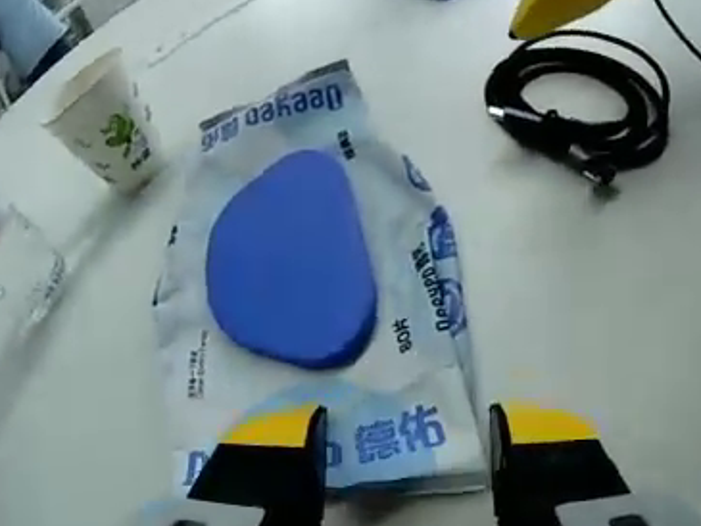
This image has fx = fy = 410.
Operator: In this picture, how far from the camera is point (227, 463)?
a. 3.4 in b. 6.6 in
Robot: a
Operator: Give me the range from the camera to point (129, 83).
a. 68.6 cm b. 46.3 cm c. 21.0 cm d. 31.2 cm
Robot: c
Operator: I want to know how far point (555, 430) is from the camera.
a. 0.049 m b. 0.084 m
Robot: b
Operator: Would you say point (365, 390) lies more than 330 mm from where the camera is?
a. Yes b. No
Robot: b
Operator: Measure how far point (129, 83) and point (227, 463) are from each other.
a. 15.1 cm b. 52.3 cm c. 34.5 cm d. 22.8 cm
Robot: d
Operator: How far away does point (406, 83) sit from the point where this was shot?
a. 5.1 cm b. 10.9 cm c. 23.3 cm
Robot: c
